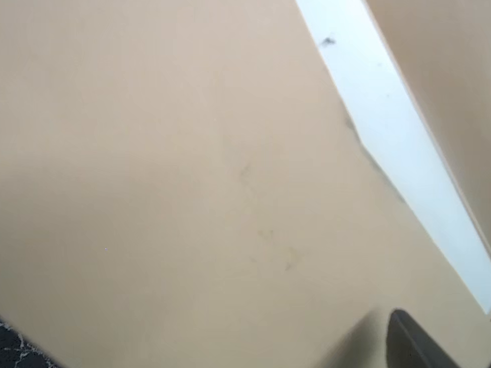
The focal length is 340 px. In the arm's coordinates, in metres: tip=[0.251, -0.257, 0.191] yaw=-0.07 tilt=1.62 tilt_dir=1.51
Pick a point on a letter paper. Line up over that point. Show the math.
Letter paper: at (378, 107)
Going straight down, the gripper lands at: (263, 328)
Offset right in the picture ≈ 0.017 m
Offset up in the picture ≈ 0.020 m
Picture right, in the arm's axes = (cos(yaw), sin(yaw)) = (cos(-0.07), sin(-0.07)) = (0.998, -0.070)
Picture up, in the arm's axes = (-sin(yaw), cos(yaw)) = (0.070, 0.998)
Move = offset right × picture right + offset up × picture up = 0.017 × (0.998, -0.070) + 0.020 × (0.070, 0.998) = (0.018, 0.019) m
New position = tip + move = (0.251, -0.257) + (0.018, 0.019) = (0.269, -0.238) m
Length of the move = √(0.018² + 0.019²) = 0.026 m
Lined up to begin with (within 0.02 m)? 0.026 ≥ 0.02, so no
